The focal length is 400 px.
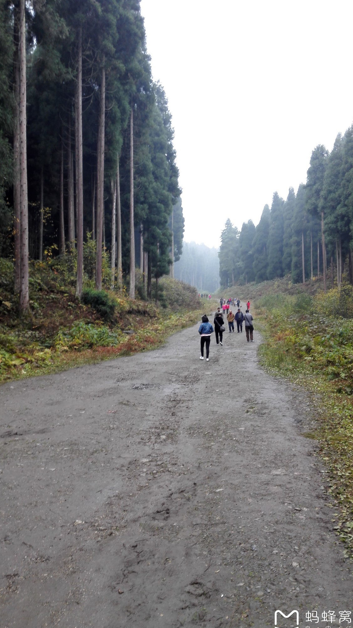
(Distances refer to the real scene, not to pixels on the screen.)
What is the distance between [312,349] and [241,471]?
368 inches

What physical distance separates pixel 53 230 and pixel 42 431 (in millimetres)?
27794

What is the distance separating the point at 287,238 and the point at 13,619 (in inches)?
2728

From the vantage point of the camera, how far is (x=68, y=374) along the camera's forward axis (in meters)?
11.1

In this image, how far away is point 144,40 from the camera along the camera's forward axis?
22785mm

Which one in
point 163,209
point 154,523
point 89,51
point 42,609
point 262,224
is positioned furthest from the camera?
point 262,224

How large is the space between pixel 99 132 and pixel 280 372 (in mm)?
16865

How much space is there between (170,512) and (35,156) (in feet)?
88.4

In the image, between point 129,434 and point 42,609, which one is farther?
point 129,434

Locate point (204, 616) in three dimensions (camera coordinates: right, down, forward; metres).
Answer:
(0.19, 2.02, 2.64)

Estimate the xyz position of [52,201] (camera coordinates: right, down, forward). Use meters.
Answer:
(-9.34, -8.52, 29.89)

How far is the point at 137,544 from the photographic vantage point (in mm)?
3433

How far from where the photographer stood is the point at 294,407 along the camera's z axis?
7701 mm

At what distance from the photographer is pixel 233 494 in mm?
4261

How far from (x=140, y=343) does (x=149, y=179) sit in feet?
58.5

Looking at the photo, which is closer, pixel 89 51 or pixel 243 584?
pixel 243 584

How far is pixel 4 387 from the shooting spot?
953 centimetres

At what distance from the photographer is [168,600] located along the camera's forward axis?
278cm

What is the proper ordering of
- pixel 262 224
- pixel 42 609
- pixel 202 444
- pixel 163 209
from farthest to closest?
pixel 262 224
pixel 163 209
pixel 202 444
pixel 42 609

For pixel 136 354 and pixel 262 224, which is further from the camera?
pixel 262 224

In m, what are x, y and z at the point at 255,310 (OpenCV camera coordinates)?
(8.64, -0.36, 43.28)

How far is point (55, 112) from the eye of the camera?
21.9 meters

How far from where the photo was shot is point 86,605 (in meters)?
2.75
